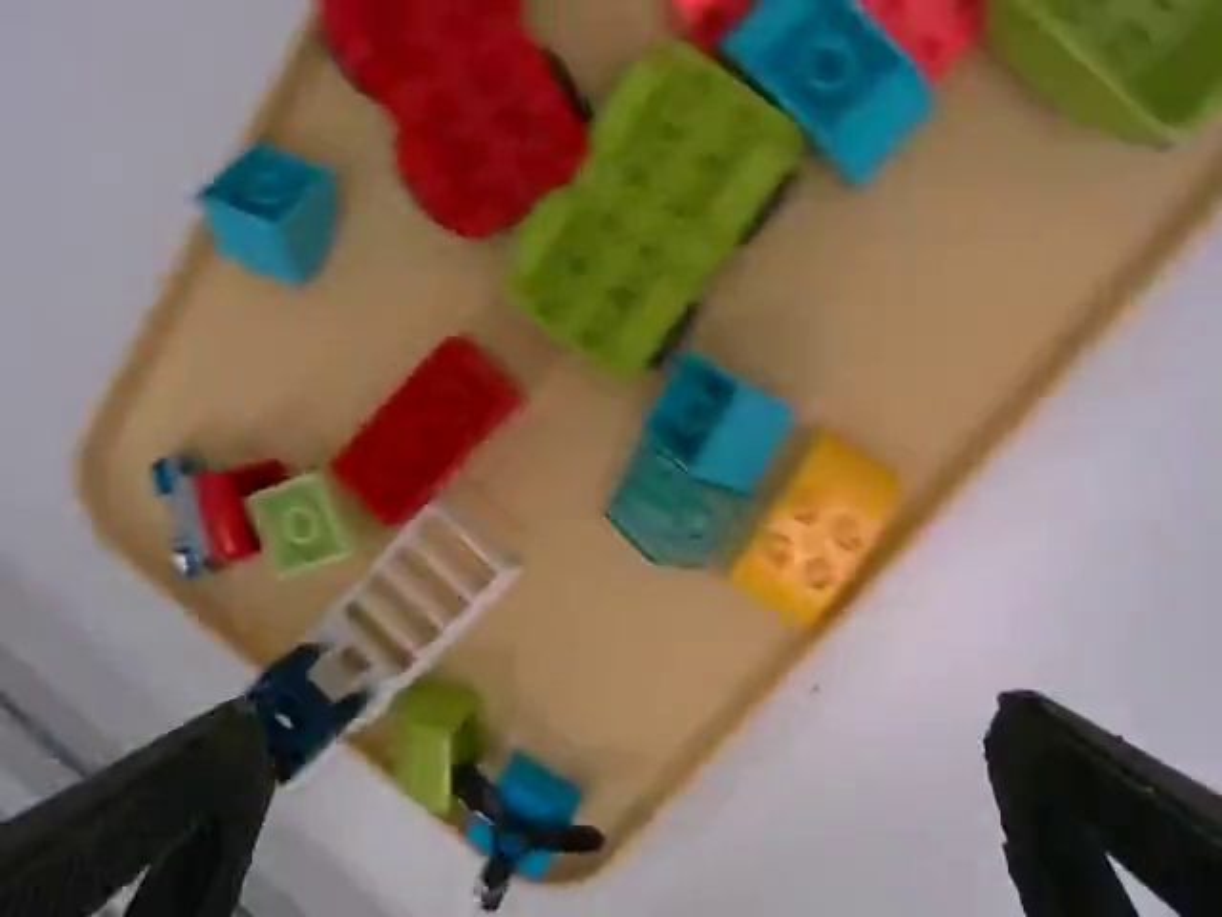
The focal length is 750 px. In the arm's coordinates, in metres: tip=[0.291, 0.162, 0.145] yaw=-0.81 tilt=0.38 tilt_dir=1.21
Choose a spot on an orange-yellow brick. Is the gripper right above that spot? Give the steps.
Orange-yellow brick: pixel (816, 530)
Going straight down, the gripper lands at: (712, 512)
Error right in the image ≈ 0.033 m
Error up in the image ≈ -0.004 m
Image right, in the arm's axes = (cos(yaw), sin(yaw)) = (cos(-0.81), sin(-0.81)) = (0.689, -0.724)
Image up, in the arm's axes = (-sin(yaw), cos(yaw)) = (0.724, 0.689)
Move = error right * image right + error up * image up = 0.033 * (0.689, -0.724) + (-0.004) * (0.724, 0.689) = (0.020, -0.027) m
New position = tip + move = (0.291, 0.162) + (0.020, -0.027) = (0.311, 0.135) m
Length of the move = sqrt(0.020^2 + (-0.027)^2) = 0.034 m
Lined up (within 0.02 m)? 0.034 >= 0.02, so no
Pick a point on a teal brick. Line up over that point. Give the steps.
Teal brick: pixel (703, 447)
Going straight down, the gripper lands at: (712, 512)
Error right in the image ≈ -0.002 m
Error up in the image ≈ 0.024 m
Image right, in the arm's axes = (cos(yaw), sin(yaw)) = (cos(-0.81), sin(-0.81)) = (0.689, -0.724)
Image up, in the arm's axes = (-sin(yaw), cos(yaw)) = (0.724, 0.689)
Move = error right * image right + error up * image up = -0.002 * (0.689, -0.724) + 0.024 * (0.724, 0.689) = (0.016, 0.018) m
New position = tip + move = (0.291, 0.162) + (0.016, 0.018) = (0.307, 0.180) m
Length of the move = sqrt(0.016^2 + 0.018^2) = 0.024 m
Already lined up (within 0.02 m)? 0.024 >= 0.02, so no
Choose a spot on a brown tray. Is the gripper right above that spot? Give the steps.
Brown tray: pixel (590, 650)
Going straight down, the gripper lands at: (712, 512)
Error right in the image ≈ -0.047 m
Error up in the image ≈ -0.058 m
Image right, in the arm's axes = (cos(yaw), sin(yaw)) = (cos(-0.81), sin(-0.81)) = (0.689, -0.724)
Image up, in the arm's axes = (-sin(yaw), cos(yaw)) = (0.724, 0.689)
Move = error right * image right + error up * image up = -0.047 * (0.689, -0.724) + (-0.058) * (0.724, 0.689) = (-0.074, -0.006) m
New position = tip + move = (0.291, 0.162) + (-0.074, -0.006) = (0.217, 0.156) m
Length of the move = sqrt((-0.074)^2 + (-0.006)^2) = 0.074 m
Lined up (within 0.02 m)? 0.074 >= 0.02, so no
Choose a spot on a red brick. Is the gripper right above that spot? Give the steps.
Red brick: pixel (424, 428)
Going straight down, the gripper lands at: (712, 512)
Error right in the image ≈ -0.099 m
Error up in the image ≈ 0.028 m
Image right, in the arm's axes = (cos(yaw), sin(yaw)) = (cos(-0.81), sin(-0.81)) = (0.689, -0.724)
Image up, in the arm's axes = (-sin(yaw), cos(yaw)) = (0.724, 0.689)
Move = error right * image right + error up * image up = -0.099 * (0.689, -0.724) + 0.028 * (0.724, 0.689) = (-0.048, 0.091) m
New position = tip + move = (0.291, 0.162) + (-0.048, 0.091) = (0.243, 0.253) m
Length of the move = sqrt((-0.048)^2 + 0.091^2) = 0.103 m
Lined up (within 0.02 m)? 0.103 >= 0.02, so no
